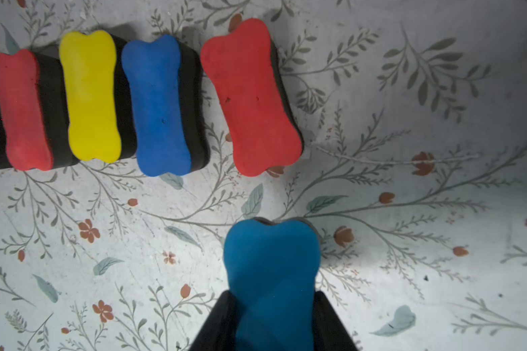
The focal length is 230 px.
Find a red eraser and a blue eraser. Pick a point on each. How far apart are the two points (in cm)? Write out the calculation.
Red eraser: at (251, 95), depth ≈ 11.5 cm
Blue eraser: at (271, 256), depth ≈ 8.4 cm
Offset across the image ≈ 6.6 cm
Depth offset = 11.5 - 8.4 = 3.1 cm
Distance = √(offset across the image² + depth offset²) = √(6.6² + 3.1²) = 7.3 cm
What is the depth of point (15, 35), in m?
0.165
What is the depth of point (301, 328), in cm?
7.8
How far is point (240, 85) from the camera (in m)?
0.115
